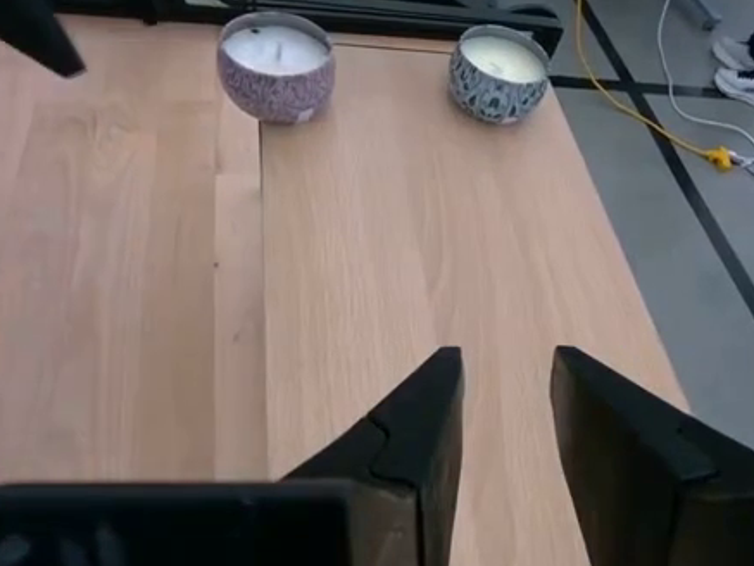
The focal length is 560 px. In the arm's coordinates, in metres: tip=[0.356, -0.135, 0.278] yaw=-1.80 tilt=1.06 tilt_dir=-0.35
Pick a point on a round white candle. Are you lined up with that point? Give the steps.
Round white candle: at (276, 50)
Spot straight below the gripper: below the picture
Offset right in the picture ≈ -0.091 m
Offset up in the picture ≈ 0.228 m
Picture right, in the arm's axes = (cos(yaw), sin(yaw)) = (cos(-1.80), sin(-1.80)) = (-0.227, -0.974)
Picture up, in the arm's axes = (-sin(yaw), cos(yaw)) = (0.974, -0.227)
Move = offset right * picture right + offset up * picture up = -0.091 * (-0.227, -0.974) + 0.228 * (0.974, -0.227) = (0.243, 0.037) m
New position = tip + move = (0.356, -0.135) + (0.243, 0.037) = (0.599, -0.098) m
Length of the move = sqrt(0.243^2 + 0.037^2) = 0.246 m
Lined up (within 0.02 m)? 0.246 >= 0.02, so no
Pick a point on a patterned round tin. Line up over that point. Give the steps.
Patterned round tin: at (283, 99)
Spot straight below the gripper: below the picture
Offset right in the picture ≈ -0.083 m
Offset up in the picture ≈ 0.207 m
Picture right, in the arm's axes = (cos(yaw), sin(yaw)) = (cos(-1.80), sin(-1.80)) = (-0.227, -0.974)
Picture up, in the arm's axes = (-sin(yaw), cos(yaw)) = (0.974, -0.227)
Move = offset right * picture right + offset up * picture up = -0.083 * (-0.227, -0.974) + 0.207 * (0.974, -0.227) = (0.220, 0.034) m
New position = tip + move = (0.356, -0.135) + (0.220, 0.034) = (0.576, -0.101) m
Length of the move = sqrt(0.220^2 + 0.034^2) = 0.223 m
Lined up to begin with (within 0.02 m)? 0.223 >= 0.02, so no
